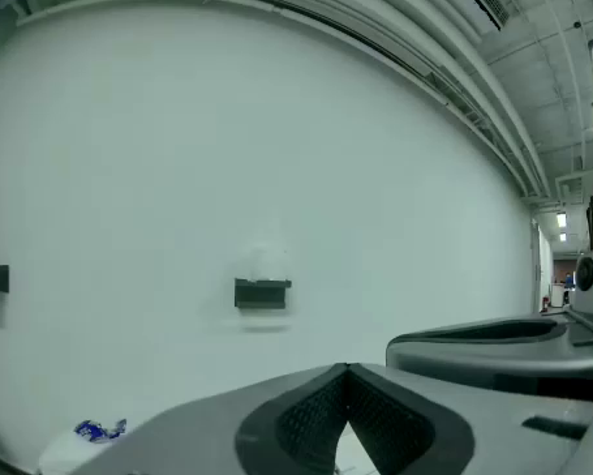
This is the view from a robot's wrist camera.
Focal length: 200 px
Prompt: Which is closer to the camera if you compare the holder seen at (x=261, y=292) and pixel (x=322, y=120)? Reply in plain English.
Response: The holder seen at (x=261, y=292) is nearer the lens.

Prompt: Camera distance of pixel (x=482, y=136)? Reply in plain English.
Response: 125.2cm.

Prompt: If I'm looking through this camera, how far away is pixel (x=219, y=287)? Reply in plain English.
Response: Pixel (x=219, y=287) sits about 63.3cm away.

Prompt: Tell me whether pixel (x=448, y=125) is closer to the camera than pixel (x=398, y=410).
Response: no

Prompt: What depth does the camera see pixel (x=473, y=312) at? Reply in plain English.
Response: 105.3cm, roughly.

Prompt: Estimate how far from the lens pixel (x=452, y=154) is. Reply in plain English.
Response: It's 118.7cm away.

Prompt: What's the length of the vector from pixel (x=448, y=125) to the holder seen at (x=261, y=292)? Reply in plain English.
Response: They're about 186.4cm apart.

